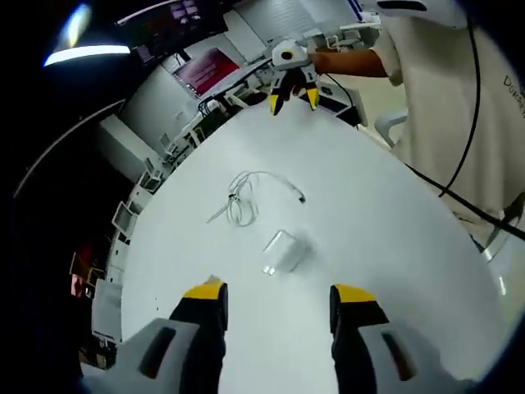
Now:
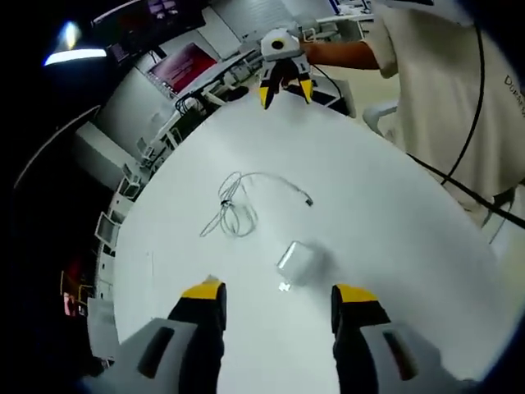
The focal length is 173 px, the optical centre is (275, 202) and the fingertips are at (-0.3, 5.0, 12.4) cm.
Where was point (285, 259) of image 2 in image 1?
[270, 245]
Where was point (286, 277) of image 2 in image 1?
[271, 261]
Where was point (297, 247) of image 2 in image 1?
[282, 235]
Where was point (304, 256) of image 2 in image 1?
[287, 243]
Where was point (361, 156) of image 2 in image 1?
[356, 161]
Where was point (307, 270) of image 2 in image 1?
[290, 256]
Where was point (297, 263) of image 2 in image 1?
[281, 249]
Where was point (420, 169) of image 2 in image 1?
[413, 175]
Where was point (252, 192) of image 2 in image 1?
[256, 189]
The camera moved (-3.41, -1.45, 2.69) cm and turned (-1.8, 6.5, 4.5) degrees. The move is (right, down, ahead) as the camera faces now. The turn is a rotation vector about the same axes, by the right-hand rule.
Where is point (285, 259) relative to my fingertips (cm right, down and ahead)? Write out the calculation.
Same point in image 1: (270, 245)
Lens distortion: small
Corrected for the turn = (270, 245) rotated by (1.8, -6.5, -4.5) degrees = (254, 241)
Disparity in x = 254 − 285 = -31 px
Pixels from centre = 254 − 275 = -21 px
Depth = (focal length × move right − pixels from centre × move ahead) ÷ disparity = (173 × (-3.41) − (-21) × 2.69) ÷ (-31) = (-589.93 − (-56.49)) ÷ (-31) = -533.44 ÷ (-31) = 17.2 cm
Right of the camera ≈ 1.0 cm
Down from the camera ≈ 5.9 cm
From the fingertips = (right, down, depth) − fingertips = (1.0, 5.9, 17.2) − (-0.3, 5.0, 12.4) = (1.3, 0.9, 4.8) cm
Between the fingers? no
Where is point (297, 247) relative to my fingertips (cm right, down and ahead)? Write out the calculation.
Same point in image 1: (282, 235)
Lens distortion: small
Corrected for the turn = (282, 235) rotated by (1.8, -6.5, -4.5) degrees = (265, 230)
Disparity in x = 265 − 297 = -32 px
Pixels from centre = 265 − 275 = -10 px
Depth = (focal length × move right − pixels from centre × move ahead) ÷ disparity = (173 × (-3.41) − (-10) × 2.69) ÷ (-32) = (-589.93 − (-26.9)) ÷ (-32) = -563.03 ÷ (-32) = 17.6 cm
Right of the camera = (x − centre x) × depth ÷ focal length = (297 − 275) × 17.6 ÷ 173 = 2.2 cm
Down from the camera = (y − centre y) × depth ÷ focal length = (247 − 202) × 17.6 ÷ 173 = 4.6 cm
From the fingertips = (right, down, depth) − fingertips = (2.2, 4.6, 17.6) − (-0.3, 5.0, 12.4) = (2.5, -0.4, 5.2) cm
Between the fingers? no
